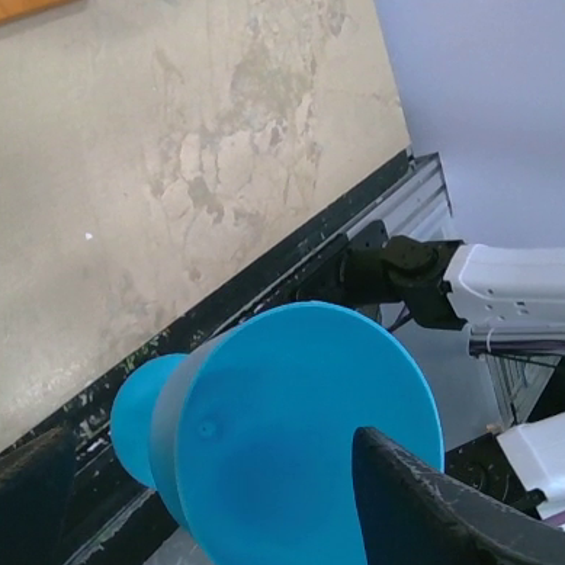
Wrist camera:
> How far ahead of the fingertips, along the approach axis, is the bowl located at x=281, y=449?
~2.1 centimetres
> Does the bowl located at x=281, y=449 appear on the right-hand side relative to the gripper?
yes
